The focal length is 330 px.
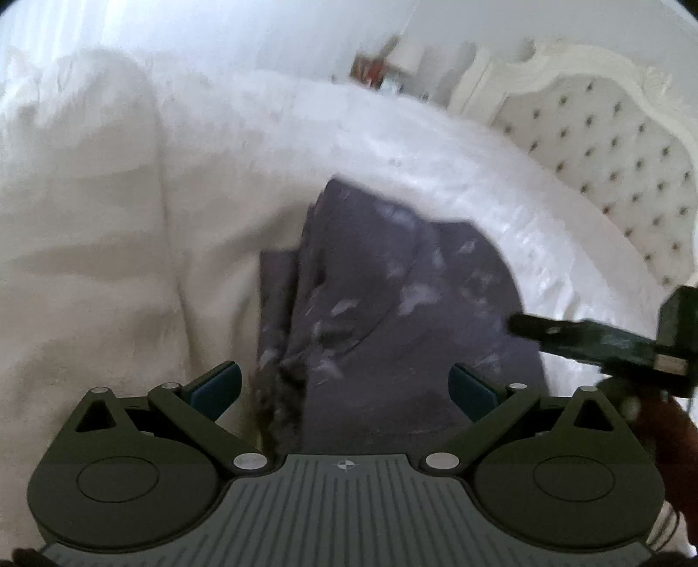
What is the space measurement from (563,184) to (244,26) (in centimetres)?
155.7

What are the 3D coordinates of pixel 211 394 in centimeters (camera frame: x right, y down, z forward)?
(-4.8, 3.7, 10.8)

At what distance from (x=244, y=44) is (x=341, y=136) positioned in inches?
43.55

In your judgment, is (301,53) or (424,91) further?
(424,91)

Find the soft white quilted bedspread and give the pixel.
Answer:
(109,262)

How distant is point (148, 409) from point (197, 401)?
2.0 centimetres

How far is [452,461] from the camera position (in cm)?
6.1

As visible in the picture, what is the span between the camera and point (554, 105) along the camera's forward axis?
3.696 feet

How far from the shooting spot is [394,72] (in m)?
1.520

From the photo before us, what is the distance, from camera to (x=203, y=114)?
0.359 meters

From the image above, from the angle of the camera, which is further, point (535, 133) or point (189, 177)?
point (535, 133)

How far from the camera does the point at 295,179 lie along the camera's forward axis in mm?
332

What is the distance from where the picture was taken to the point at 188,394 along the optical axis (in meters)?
0.095

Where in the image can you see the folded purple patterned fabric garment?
(393, 305)

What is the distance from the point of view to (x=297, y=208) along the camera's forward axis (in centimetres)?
29.3

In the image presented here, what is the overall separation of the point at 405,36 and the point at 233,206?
1.860 metres

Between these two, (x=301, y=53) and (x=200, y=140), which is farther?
(x=301, y=53)

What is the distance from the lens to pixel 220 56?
1.055 m

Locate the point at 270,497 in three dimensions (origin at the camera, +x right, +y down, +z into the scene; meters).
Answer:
(-0.014, 0.038, 0.051)
